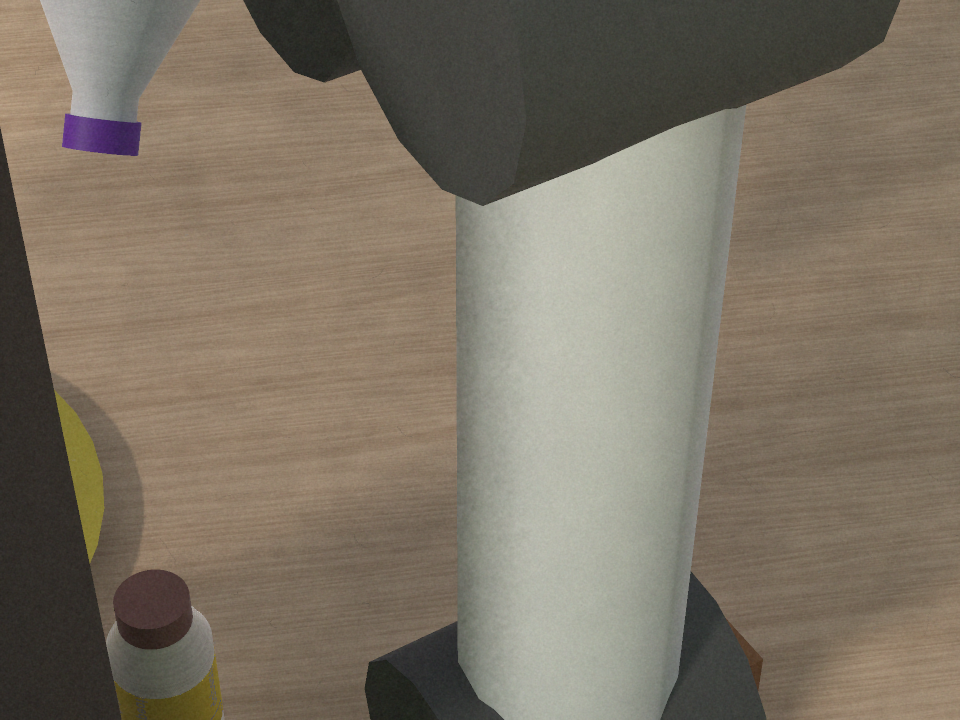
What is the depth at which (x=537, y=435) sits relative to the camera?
58.3 centimetres

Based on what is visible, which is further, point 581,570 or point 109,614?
point 109,614

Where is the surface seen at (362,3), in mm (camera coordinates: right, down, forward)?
(-29, -87, 518)

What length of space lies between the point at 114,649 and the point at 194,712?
44mm

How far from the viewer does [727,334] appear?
1.067 m

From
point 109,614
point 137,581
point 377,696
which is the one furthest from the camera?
point 109,614

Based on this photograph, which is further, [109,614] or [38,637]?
[109,614]

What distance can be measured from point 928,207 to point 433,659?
1.749 feet

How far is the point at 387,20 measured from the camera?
20.01 inches

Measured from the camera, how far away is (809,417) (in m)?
1.026

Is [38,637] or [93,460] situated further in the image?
[93,460]

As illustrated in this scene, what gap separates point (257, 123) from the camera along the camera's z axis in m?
1.189

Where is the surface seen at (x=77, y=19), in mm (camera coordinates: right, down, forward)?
(-154, -130, 808)

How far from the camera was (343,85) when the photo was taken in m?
1.213

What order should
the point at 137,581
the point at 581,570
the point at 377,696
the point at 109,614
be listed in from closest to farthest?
the point at 581,570 < the point at 377,696 < the point at 137,581 < the point at 109,614

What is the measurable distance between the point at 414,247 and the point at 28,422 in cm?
50.4

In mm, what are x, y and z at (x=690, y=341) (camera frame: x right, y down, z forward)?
(57, -5, 569)

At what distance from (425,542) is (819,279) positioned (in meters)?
0.268

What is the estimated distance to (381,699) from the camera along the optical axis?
73.7 centimetres

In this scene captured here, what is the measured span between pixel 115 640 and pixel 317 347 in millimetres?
258

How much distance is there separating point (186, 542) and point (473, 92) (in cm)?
52.9

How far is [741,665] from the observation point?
713 millimetres

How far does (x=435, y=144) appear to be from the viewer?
1.674ft
